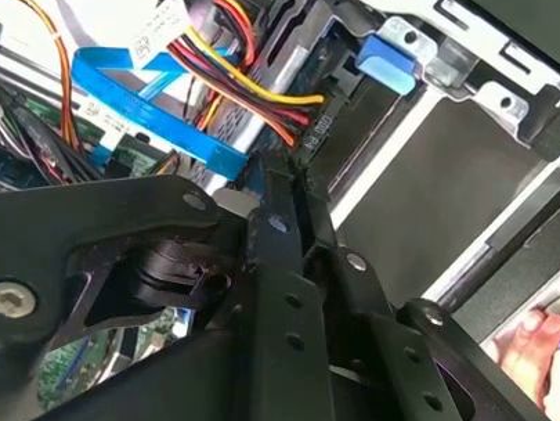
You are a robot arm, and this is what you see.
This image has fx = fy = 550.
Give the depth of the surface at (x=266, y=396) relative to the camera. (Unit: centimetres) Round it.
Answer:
7 cm.
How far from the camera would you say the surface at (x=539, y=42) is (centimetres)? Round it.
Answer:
14 cm.
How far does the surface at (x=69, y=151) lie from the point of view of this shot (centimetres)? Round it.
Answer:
25 cm.
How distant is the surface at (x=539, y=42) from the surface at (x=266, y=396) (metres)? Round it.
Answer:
0.12 m.
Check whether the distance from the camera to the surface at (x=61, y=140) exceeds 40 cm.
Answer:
Nope.
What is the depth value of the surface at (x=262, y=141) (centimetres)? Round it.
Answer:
17 cm.
